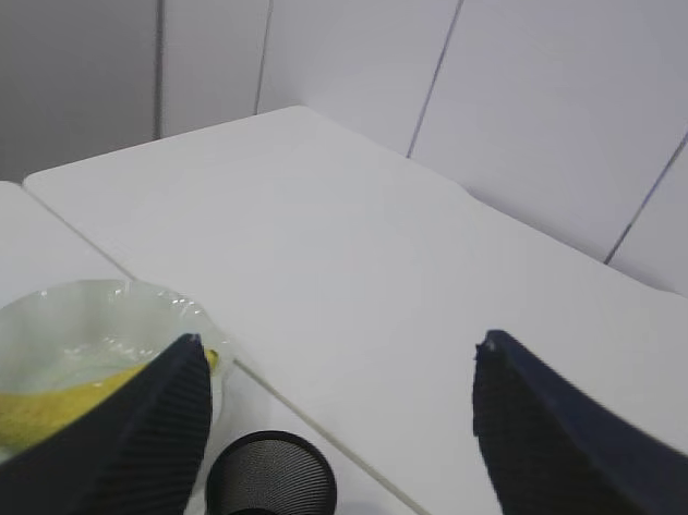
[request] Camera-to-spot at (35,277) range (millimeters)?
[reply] 599
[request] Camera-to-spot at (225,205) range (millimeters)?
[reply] 794
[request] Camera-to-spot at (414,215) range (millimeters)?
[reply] 884
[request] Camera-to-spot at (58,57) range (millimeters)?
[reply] 1182
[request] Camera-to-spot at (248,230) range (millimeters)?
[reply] 753
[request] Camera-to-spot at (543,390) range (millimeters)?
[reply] 91
